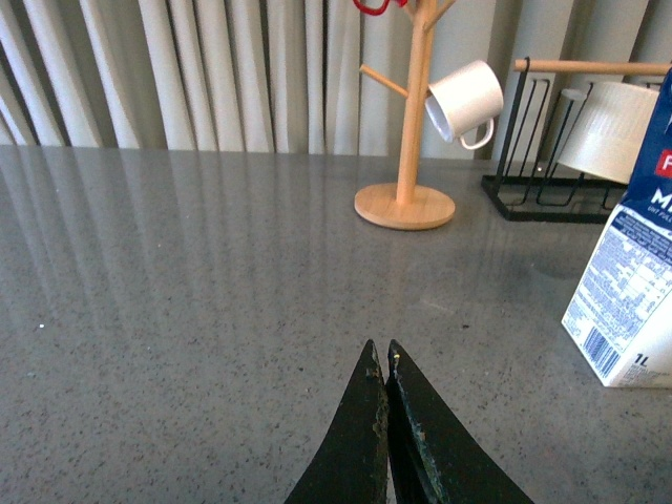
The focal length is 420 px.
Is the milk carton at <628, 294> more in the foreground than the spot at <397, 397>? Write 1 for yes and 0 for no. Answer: 0
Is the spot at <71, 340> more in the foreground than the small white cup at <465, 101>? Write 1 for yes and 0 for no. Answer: 1
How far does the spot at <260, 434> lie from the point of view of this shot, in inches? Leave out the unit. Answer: 9.8
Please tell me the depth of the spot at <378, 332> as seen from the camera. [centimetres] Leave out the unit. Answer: 33.3
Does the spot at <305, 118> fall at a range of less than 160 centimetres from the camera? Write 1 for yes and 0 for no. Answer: 1
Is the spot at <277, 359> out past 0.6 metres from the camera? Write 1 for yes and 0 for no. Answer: 0
